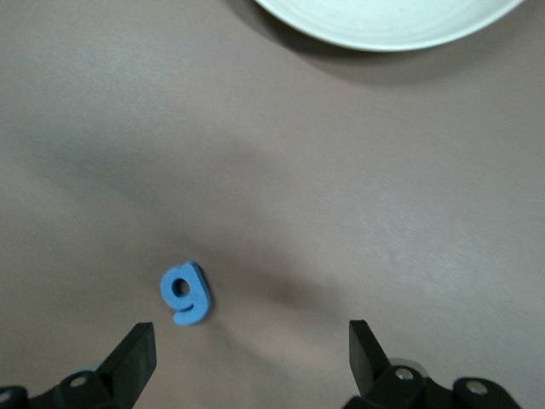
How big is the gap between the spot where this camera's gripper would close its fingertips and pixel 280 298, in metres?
0.034

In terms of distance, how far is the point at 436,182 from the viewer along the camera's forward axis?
0.630ft

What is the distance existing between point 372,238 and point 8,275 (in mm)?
219

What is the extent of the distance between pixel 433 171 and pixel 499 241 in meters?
0.057

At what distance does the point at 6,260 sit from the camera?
19.7 cm

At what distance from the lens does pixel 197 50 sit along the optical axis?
193 mm

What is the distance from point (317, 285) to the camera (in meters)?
0.194

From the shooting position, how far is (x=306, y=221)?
0.193m

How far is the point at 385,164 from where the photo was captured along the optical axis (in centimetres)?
19.2

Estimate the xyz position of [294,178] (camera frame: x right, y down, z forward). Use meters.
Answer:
(0.012, -0.016, 0.193)

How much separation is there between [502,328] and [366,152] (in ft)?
0.430

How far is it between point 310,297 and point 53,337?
0.514 ft

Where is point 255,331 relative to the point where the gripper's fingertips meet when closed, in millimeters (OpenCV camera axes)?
(-1, 14, 31)

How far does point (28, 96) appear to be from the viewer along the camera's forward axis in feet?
0.641

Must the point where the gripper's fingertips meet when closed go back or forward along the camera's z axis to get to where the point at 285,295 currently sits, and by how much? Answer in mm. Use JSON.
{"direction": "forward", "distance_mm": 31}

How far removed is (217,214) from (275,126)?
2.43 inches

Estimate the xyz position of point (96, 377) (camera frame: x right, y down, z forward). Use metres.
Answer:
(-0.058, 0.056, 0.107)

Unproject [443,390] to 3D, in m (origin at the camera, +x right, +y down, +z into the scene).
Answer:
(0.053, 0.058, 0.103)

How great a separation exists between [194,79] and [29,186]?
0.118 m

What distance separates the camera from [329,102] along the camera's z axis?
19.2cm

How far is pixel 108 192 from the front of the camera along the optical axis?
19.5 centimetres

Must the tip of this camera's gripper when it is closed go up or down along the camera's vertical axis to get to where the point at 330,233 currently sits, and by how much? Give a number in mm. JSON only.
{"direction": "up", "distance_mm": 44}
